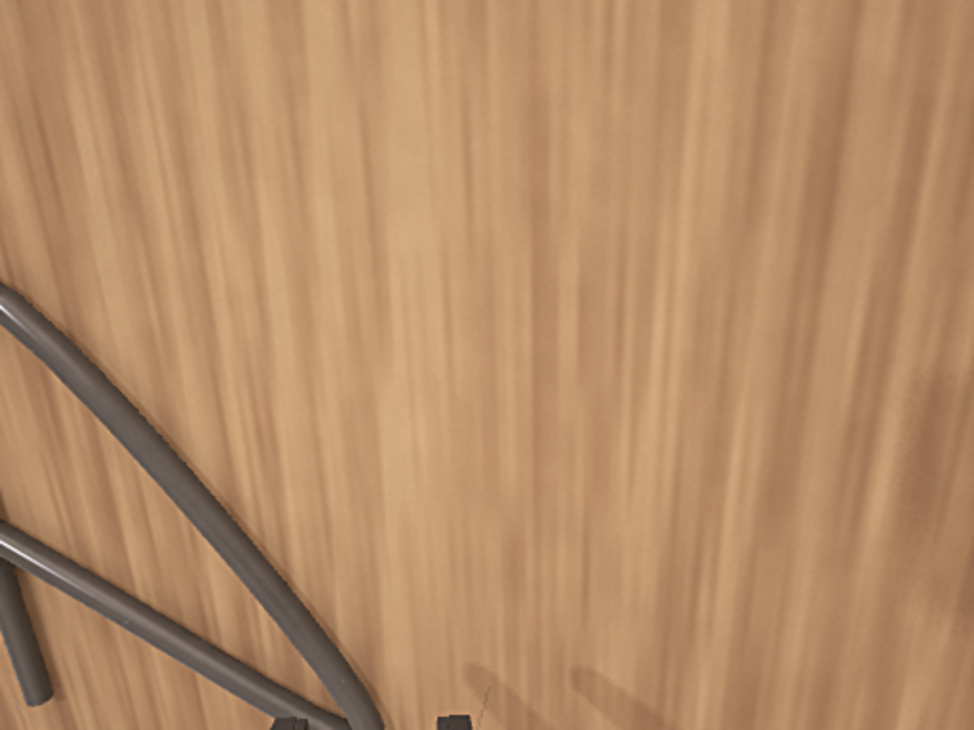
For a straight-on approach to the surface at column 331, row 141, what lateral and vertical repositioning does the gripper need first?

That's 8mm left and 80mm up.

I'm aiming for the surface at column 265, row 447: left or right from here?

The surface at column 265, row 447? left.

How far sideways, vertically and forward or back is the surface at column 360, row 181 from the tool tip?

4mm left, 74mm up and 41mm forward.

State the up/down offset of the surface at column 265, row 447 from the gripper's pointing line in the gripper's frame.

A correction of 22mm up.

